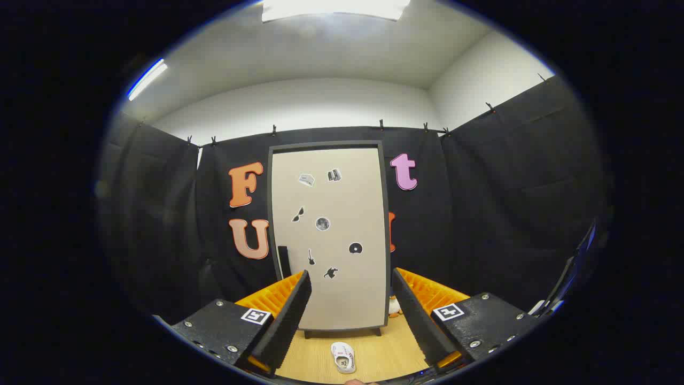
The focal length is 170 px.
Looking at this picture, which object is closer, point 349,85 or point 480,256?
point 480,256

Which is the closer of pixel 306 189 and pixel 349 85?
pixel 306 189

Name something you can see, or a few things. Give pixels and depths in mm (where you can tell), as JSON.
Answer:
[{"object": "tall beige dark-framed shoe cabinet", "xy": [329, 235], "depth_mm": 514}, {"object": "small white shoe", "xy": [343, 356]}, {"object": "wooden floor", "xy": [385, 350]}]

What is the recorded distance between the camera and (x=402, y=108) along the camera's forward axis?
1675 mm

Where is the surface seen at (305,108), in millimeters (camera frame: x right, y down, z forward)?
(-430, -1096, 1568)

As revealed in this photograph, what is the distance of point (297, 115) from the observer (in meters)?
1.55

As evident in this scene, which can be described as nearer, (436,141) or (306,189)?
(306,189)

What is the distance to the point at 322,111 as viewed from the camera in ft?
5.19

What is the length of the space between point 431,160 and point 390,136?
1.176 ft

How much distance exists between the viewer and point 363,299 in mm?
501

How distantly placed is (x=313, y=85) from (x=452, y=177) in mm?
1848

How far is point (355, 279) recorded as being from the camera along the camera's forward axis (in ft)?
1.66

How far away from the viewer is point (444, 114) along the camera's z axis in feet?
5.13

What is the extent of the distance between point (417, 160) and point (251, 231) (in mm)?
1223

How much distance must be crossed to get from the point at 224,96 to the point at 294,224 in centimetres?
243.0

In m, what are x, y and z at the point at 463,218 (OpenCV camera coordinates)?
(0.807, 0.150, 1.014)

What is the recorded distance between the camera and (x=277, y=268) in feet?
1.80

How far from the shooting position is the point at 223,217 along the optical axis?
0.94 metres
